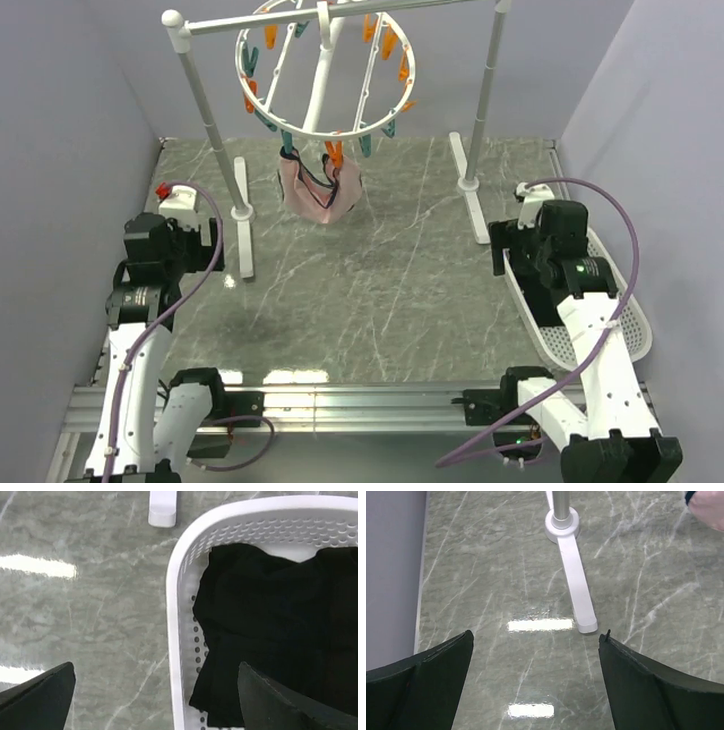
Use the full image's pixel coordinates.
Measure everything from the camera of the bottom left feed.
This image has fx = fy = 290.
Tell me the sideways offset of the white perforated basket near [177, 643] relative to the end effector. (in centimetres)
1.6cm right
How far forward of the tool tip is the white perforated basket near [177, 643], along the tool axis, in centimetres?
~7.0cm
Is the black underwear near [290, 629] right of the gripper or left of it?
right
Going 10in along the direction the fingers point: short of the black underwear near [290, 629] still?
no
